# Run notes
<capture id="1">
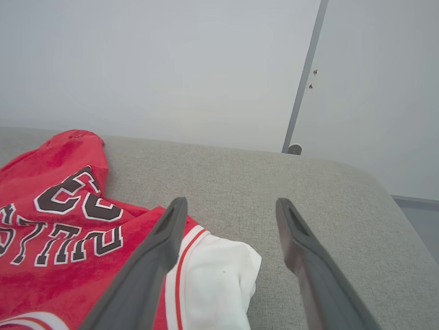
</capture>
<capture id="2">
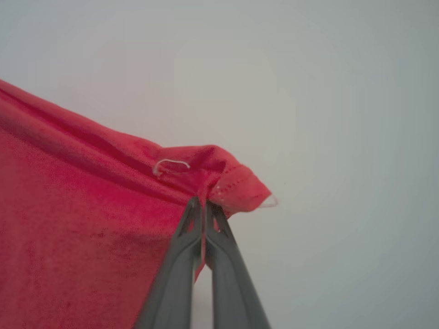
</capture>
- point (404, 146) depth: 21.1cm
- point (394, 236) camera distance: 22.1cm
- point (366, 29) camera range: 30.7cm
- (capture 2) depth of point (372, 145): 21.7cm
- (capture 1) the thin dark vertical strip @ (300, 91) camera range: 58.0cm
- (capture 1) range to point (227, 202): 31.6cm
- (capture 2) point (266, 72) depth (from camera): 34.5cm
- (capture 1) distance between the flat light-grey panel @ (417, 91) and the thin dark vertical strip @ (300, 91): 30.8cm
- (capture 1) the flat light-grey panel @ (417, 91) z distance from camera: 56.5cm
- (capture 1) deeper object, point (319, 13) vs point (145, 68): Point (145, 68)
